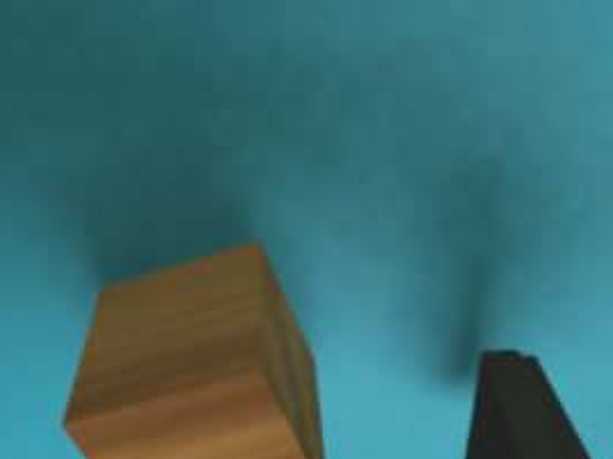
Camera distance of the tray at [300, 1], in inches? 4
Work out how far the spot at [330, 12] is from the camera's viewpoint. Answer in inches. 4
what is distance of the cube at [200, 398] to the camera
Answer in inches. 4
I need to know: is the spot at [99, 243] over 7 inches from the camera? No.
